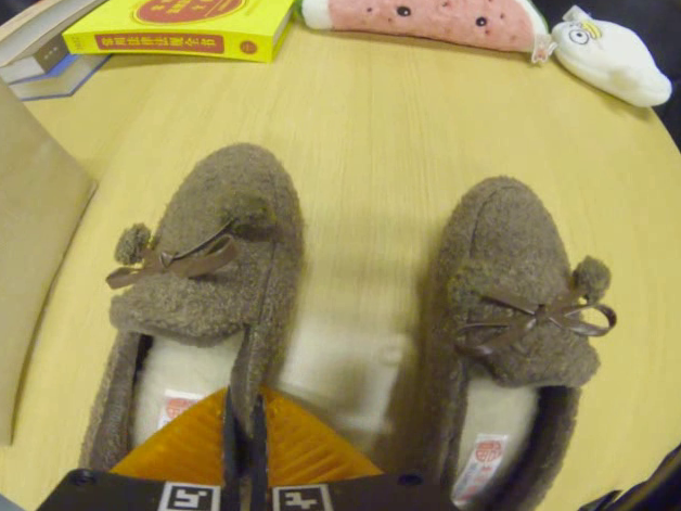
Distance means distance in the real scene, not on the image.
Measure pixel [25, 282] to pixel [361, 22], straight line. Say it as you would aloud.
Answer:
Forty-three centimetres.
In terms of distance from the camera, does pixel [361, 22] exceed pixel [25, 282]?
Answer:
Yes.
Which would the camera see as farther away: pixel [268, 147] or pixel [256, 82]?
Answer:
Pixel [256, 82].
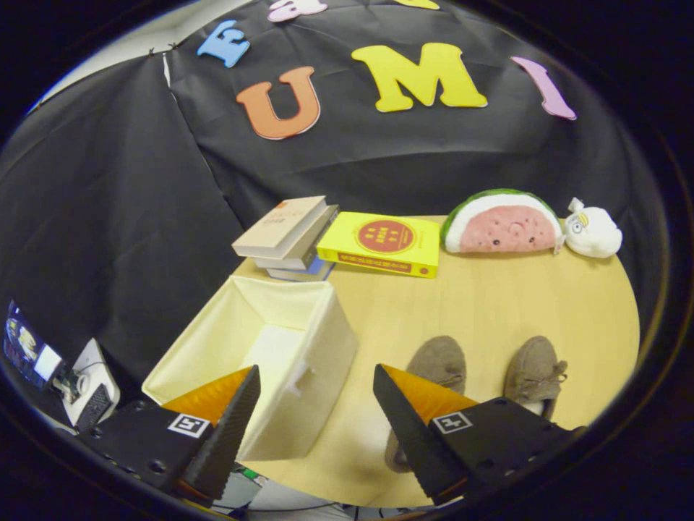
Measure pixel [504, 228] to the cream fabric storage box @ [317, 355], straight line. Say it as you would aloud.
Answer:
Forty-five centimetres.
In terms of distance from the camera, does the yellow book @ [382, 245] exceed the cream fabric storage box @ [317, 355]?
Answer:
Yes.
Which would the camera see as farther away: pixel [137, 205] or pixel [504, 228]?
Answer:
Pixel [137, 205].
